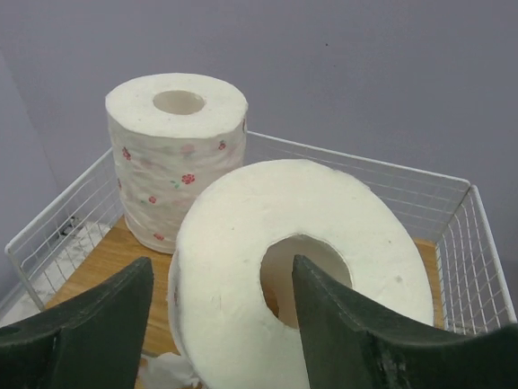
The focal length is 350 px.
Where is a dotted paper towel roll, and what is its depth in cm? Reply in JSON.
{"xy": [177, 125], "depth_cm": 24.1}
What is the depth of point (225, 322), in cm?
13.7
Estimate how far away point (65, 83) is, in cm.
64.7
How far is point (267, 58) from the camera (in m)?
0.515
